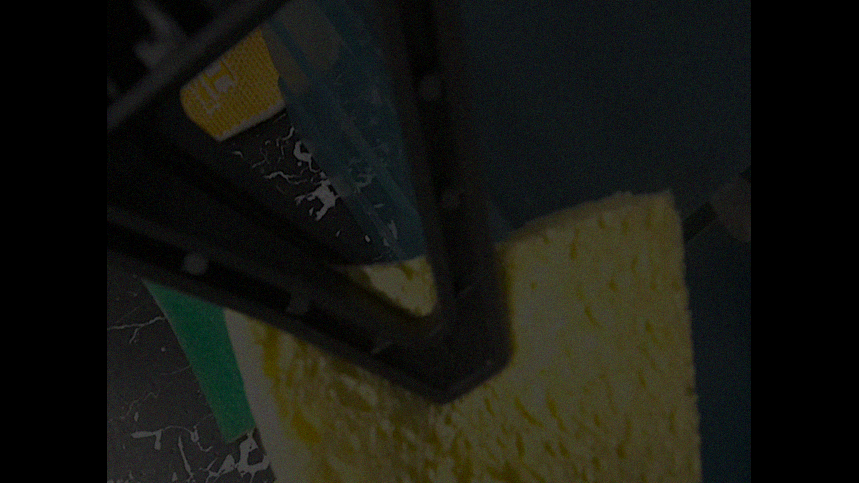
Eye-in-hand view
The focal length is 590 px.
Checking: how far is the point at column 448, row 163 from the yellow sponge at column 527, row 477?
roughly 53 mm
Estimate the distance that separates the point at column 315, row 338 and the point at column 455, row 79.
roughly 39 mm
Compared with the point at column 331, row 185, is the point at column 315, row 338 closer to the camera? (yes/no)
yes
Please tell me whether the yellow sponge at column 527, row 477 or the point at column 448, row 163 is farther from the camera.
the yellow sponge at column 527, row 477
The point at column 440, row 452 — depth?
roughly 93 mm
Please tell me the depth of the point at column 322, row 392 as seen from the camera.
roughly 86 mm
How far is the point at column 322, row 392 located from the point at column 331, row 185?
roughly 334 mm
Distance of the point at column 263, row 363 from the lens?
roughly 87 mm
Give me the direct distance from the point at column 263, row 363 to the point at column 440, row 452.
roughly 31 mm
